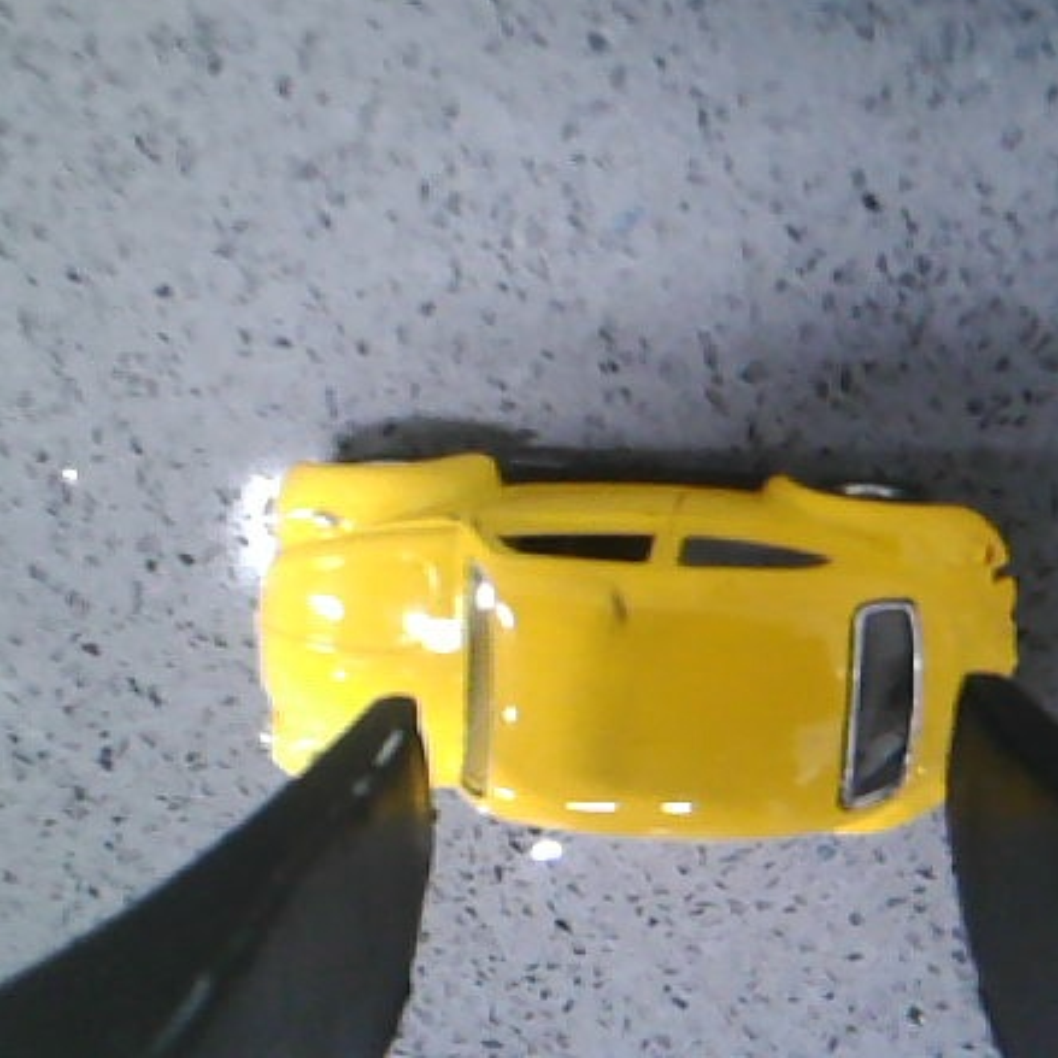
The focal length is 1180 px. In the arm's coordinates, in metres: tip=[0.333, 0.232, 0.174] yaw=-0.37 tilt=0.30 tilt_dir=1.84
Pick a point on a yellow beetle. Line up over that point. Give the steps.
Yellow beetle: at (630, 659)
Spot straight below the gripper: (737, 703)
Error right in the picture ≈ -0.013 m
Error up in the picture ≈ 0.005 m
Picture right, in the arm's axes = (cos(yaw), sin(yaw)) = (cos(-0.37), sin(-0.37)) = (0.932, -0.362)
Picture up, in the arm's axes = (-sin(yaw), cos(yaw)) = (0.362, 0.932)
Move = error right × picture right + error up × picture up = -0.013 × (0.932, -0.362) + 0.005 × (0.362, 0.932) = (-0.010, 0.009) m
New position = tip + move = (0.333, 0.232) + (-0.010, 0.009) = (0.323, 0.241) m
Length of the move = √((-0.010)² + 0.009²) = 0.013 m
Lined up before the move (within 0.02 m)? 0.013 < 0.02, so yes
